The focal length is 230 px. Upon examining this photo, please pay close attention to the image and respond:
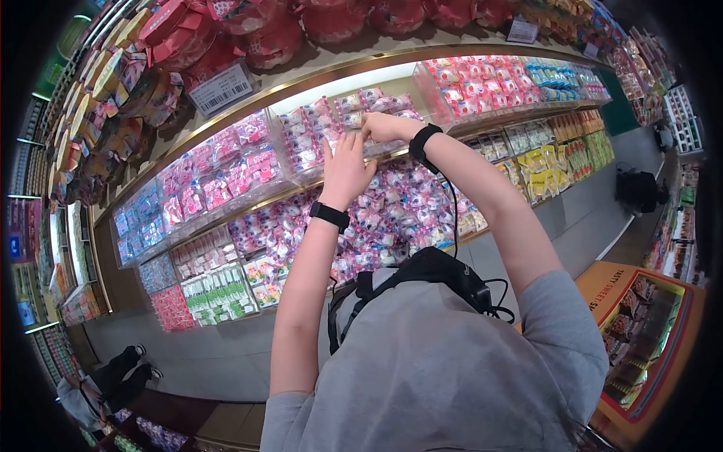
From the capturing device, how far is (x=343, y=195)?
338 millimetres

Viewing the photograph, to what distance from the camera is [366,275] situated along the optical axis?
46.4 centimetres

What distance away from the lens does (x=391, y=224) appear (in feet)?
1.91

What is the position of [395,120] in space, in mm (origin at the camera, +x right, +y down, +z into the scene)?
(58, -167, 364)

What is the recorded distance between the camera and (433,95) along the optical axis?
17.51 inches

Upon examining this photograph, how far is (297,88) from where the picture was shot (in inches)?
11.41

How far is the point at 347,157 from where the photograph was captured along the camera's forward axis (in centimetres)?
36.0

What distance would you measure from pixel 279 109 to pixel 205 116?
8.59 inches

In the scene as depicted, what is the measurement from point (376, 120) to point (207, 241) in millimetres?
652

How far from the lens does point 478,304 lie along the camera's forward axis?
377 millimetres

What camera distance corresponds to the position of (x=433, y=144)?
320 mm

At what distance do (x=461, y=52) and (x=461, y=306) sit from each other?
0.42 m

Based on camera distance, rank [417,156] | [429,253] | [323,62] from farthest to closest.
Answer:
1. [429,253]
2. [417,156]
3. [323,62]

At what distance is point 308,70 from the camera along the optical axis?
277 millimetres

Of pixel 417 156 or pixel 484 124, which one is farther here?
pixel 484 124

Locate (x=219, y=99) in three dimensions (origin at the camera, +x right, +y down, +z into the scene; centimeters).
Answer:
(-20.6, -17.4, 25.5)

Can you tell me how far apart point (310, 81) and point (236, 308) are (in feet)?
2.23

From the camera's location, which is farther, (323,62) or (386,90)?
(386,90)

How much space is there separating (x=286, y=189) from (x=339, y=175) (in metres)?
0.21

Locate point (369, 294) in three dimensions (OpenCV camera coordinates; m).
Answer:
(0.015, 0.131, 0.392)

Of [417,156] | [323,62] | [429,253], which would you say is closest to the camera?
[323,62]

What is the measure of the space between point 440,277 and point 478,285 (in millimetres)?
102
